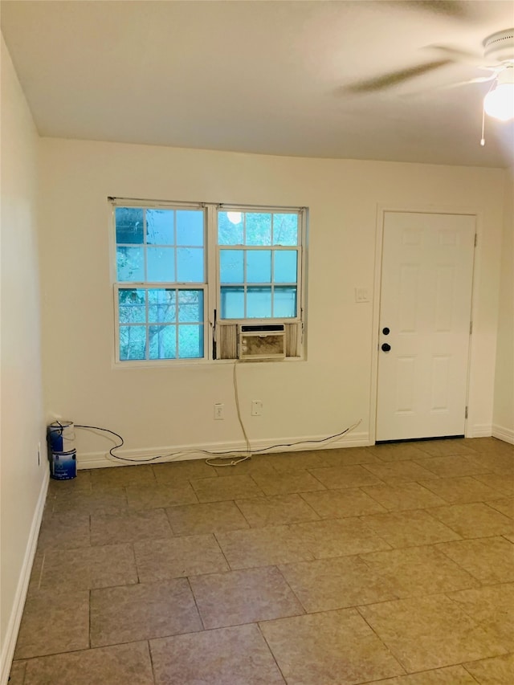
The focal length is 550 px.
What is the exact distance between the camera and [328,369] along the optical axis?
4.57m

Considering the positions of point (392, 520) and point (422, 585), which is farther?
point (392, 520)

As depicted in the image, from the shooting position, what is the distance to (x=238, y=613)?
2328 mm

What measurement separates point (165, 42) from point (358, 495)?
2.84 metres

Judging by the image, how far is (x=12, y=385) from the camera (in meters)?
2.31

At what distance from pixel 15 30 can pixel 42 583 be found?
2379 millimetres

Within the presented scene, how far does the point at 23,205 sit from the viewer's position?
2.90 meters

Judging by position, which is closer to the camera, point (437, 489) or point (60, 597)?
point (60, 597)

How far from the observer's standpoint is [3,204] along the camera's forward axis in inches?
86.9

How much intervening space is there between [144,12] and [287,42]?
573 millimetres

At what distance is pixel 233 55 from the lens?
236 cm

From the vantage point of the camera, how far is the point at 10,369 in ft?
7.48

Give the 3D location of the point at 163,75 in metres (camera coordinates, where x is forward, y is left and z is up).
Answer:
(2.58, 0.44, 1.26)

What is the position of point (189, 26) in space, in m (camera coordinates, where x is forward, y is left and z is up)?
(2.11, 0.26, 1.21)

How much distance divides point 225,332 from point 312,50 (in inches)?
95.0

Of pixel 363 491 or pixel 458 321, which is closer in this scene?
pixel 363 491

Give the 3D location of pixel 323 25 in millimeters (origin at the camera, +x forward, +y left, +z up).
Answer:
(2068, -250, 1198)

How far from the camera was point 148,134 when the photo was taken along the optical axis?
3639 mm

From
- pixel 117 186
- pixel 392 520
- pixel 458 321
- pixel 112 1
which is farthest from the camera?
pixel 458 321

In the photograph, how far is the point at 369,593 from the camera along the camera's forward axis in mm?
2494

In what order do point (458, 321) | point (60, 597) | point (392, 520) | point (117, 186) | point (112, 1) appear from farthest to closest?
point (458, 321) → point (117, 186) → point (392, 520) → point (60, 597) → point (112, 1)

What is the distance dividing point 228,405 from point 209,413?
17 cm

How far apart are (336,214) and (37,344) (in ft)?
8.20
